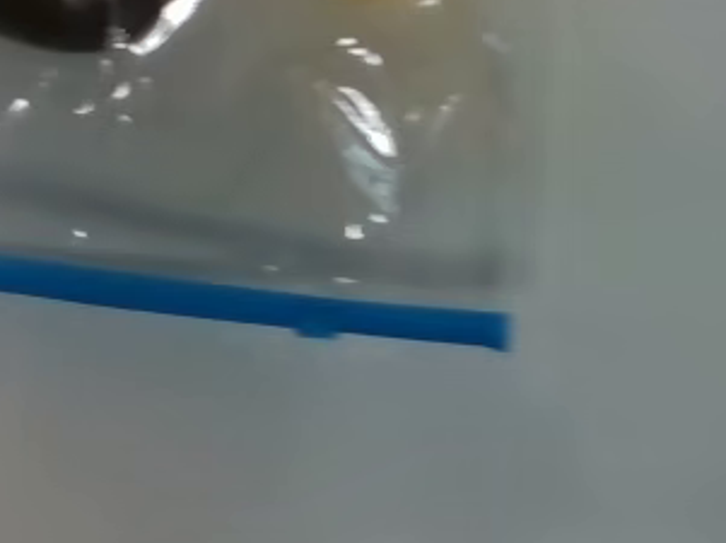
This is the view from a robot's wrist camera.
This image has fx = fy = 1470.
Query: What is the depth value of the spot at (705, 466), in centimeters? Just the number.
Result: 38.4
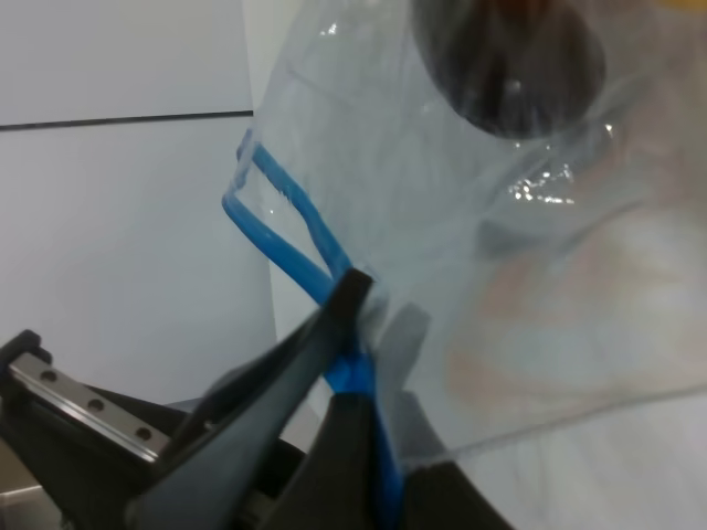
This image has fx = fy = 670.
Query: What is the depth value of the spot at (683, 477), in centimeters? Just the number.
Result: 24.2
